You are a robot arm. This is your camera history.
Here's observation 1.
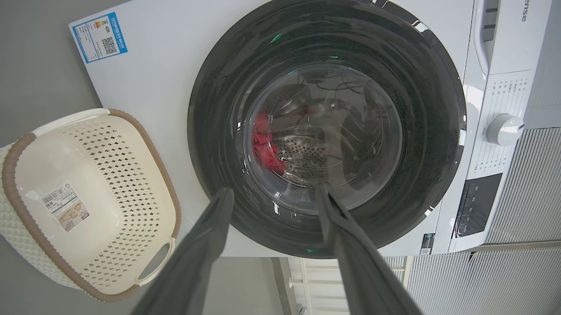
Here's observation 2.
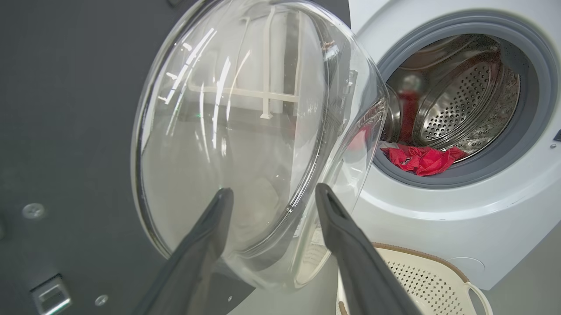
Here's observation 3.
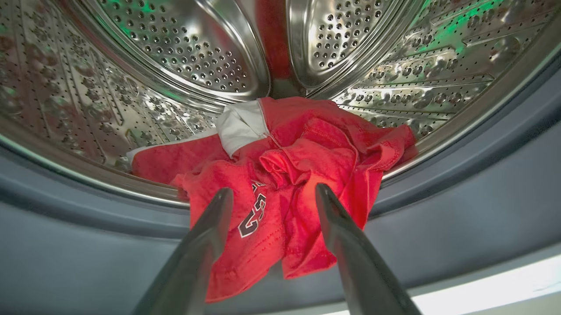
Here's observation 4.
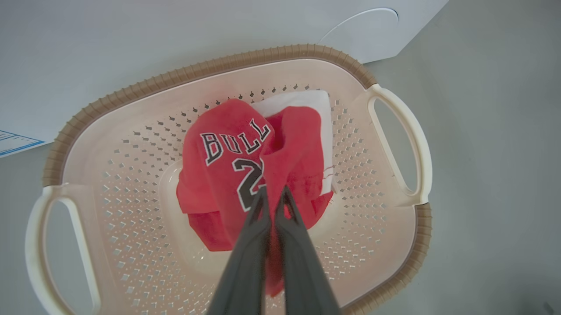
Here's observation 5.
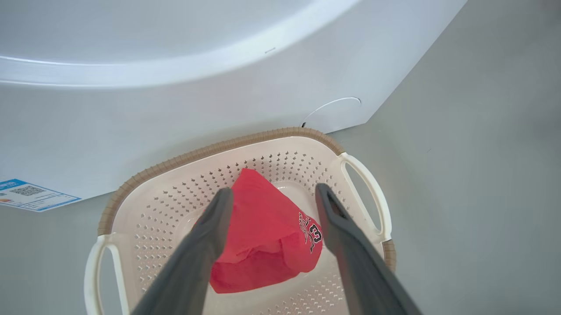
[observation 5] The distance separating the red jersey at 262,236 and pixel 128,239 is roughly 14.7 cm.
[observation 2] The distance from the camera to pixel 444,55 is 59.1 cm.
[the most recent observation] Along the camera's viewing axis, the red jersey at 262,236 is 25.2 cm out.
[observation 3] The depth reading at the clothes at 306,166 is 15.5 cm.
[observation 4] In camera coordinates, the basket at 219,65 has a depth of 19.0 cm.
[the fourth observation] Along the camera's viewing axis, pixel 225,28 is 18.6 cm out.
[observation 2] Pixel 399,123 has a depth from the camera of 73.9 cm.
